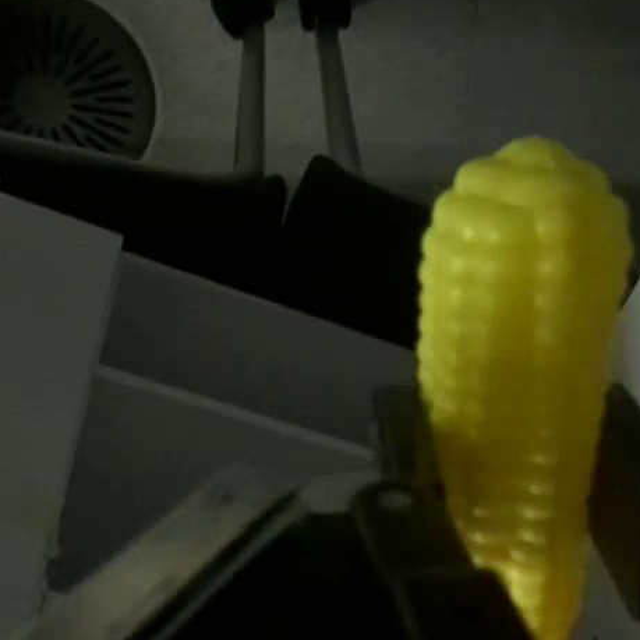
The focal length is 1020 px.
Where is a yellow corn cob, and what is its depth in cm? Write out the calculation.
Position in the image: (531, 296)
Endpoints: (417, 382), (603, 408)
Apparent span = sqrt((603 - 417)^2 + (408 - 382)^2) = 188 px
Actual span: about 2.8 cm
Distance = focal length * actual span / apparent span = 1020 * 2.8 / 188 = 15.2 cm
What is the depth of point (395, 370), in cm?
60.8
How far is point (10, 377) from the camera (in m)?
0.446
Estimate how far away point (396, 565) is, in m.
0.110
